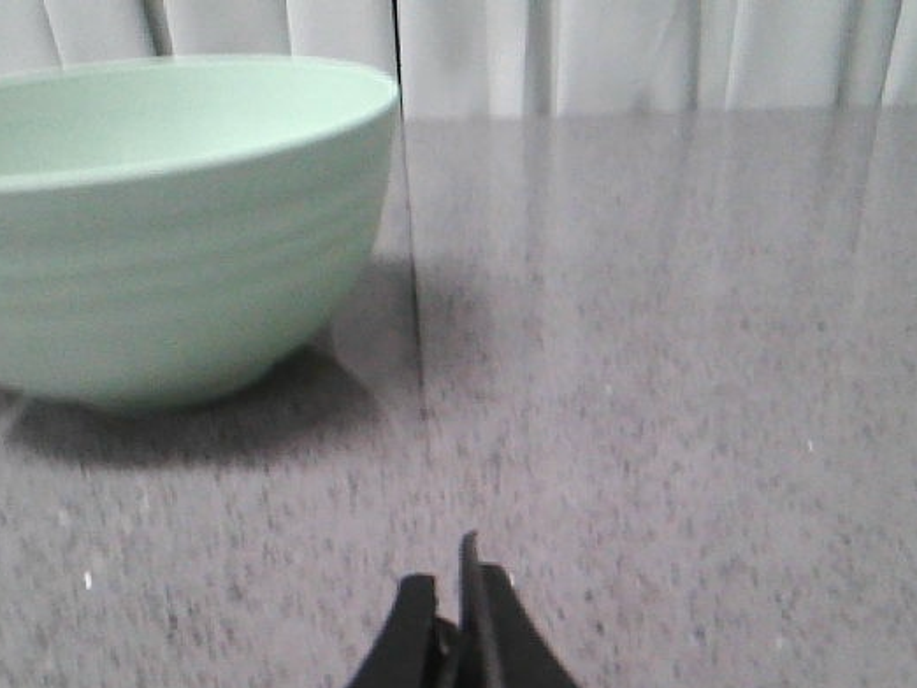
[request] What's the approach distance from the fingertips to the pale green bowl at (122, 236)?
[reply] 131 millimeters
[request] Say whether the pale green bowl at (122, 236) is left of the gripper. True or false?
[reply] True
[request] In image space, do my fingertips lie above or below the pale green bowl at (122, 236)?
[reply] Below
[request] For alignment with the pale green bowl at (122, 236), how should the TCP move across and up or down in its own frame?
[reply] 87 millimeters to the left and 31 millimeters up
